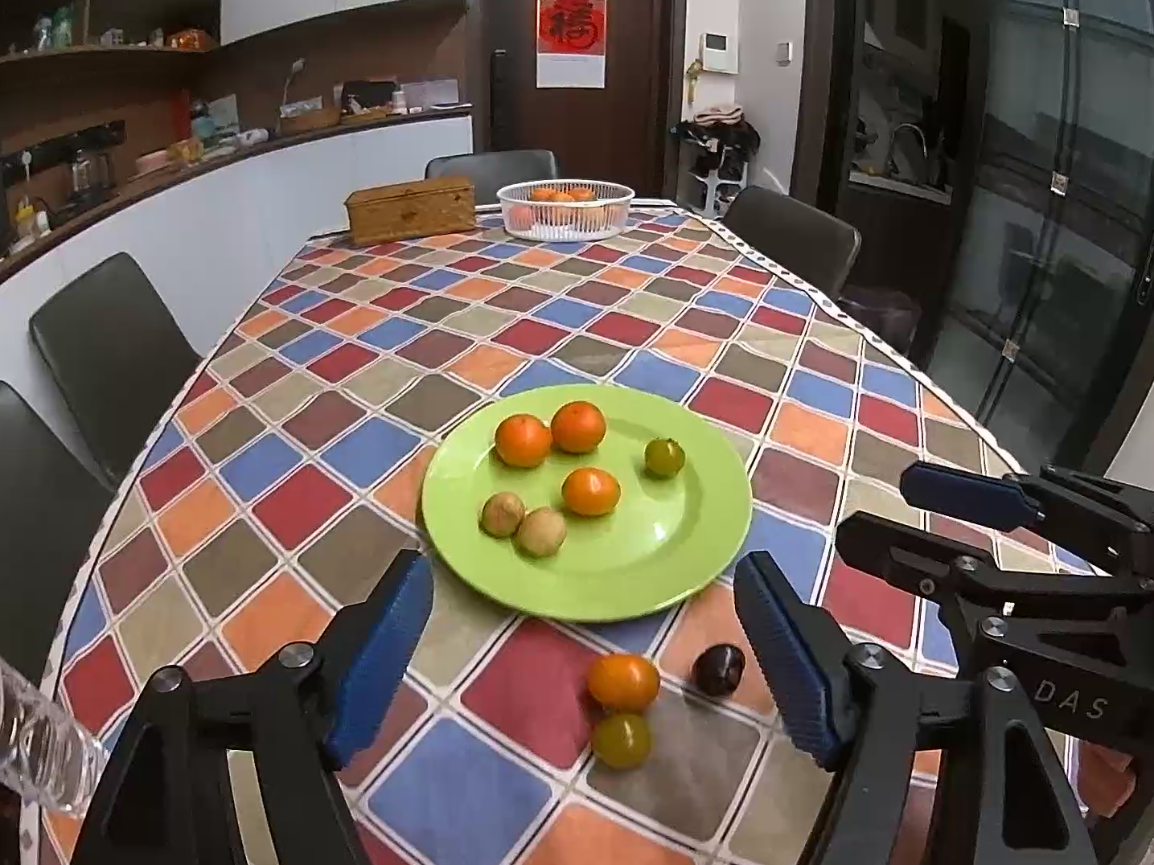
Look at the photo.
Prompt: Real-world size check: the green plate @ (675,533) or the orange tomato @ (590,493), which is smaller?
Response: The orange tomato.

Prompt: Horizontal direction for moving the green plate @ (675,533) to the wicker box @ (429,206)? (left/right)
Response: Left.

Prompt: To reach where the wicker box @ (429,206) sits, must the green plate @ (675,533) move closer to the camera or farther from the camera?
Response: Farther.

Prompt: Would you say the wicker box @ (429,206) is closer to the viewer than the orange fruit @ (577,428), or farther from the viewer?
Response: Farther.

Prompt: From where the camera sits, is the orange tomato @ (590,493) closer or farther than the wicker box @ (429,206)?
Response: Closer.

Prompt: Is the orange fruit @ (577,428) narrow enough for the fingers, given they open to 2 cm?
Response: No.

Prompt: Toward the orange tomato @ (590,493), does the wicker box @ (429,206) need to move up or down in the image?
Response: Down.

